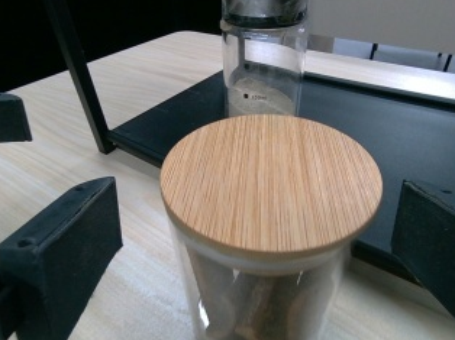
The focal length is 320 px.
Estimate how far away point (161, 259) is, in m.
0.178
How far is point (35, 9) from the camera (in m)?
0.806
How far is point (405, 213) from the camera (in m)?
0.091
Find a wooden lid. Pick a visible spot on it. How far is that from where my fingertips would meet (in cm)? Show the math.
Where the fingertips would meet: pixel (250, 187), depth ≈ 11.2 cm
Wooden lid: pixel (271, 180), depth ≈ 9.4 cm
Ahead = object depth − fingertip depth = 9.4 − 11.2 = -1.8 cm
Right of the fingertips ≈ 0.5 cm
Down from the fingertips ≈ -0.3 cm
Distance = √(ahead² + right² + down²) = √((-1.8)² + 0.5² + (-0.3)²) = 1.9 cm
